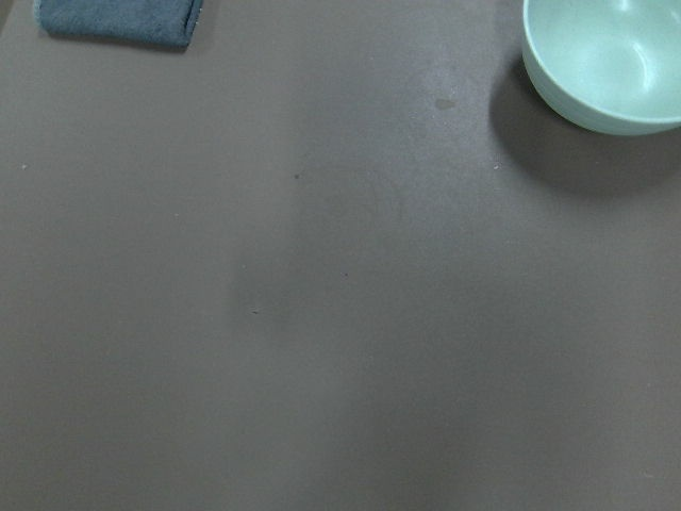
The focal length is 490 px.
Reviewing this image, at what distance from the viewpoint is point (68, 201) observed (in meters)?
0.343

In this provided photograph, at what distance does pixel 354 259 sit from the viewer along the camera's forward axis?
1.039 feet

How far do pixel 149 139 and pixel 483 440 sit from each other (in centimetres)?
29.6

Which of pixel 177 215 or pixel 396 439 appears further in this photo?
pixel 177 215

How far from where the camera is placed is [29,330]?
0.325 meters

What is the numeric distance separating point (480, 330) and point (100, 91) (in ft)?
1.038

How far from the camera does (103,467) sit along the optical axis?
0.990 ft

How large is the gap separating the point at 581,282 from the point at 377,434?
0.508 feet

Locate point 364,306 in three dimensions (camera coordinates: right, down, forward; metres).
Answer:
(0.014, 0.033, 0.310)

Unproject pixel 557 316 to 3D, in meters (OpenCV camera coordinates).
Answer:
(0.130, 0.038, 0.298)

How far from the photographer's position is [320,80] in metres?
0.348

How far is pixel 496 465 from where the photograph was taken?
0.283m

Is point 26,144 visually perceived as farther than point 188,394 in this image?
Yes

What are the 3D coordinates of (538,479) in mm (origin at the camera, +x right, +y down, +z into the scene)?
(112, 128, 279)

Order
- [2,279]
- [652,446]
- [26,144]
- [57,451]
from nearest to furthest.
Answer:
[652,446]
[57,451]
[2,279]
[26,144]

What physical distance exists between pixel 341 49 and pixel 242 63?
72 mm

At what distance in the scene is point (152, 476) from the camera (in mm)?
298

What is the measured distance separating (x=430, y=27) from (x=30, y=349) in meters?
0.350

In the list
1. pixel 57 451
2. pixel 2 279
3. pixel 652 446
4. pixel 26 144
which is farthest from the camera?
pixel 26 144

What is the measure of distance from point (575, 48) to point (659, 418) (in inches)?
9.29

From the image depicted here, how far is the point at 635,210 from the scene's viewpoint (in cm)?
30.8

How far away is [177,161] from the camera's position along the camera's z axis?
1.126ft

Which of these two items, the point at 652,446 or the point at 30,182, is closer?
the point at 652,446
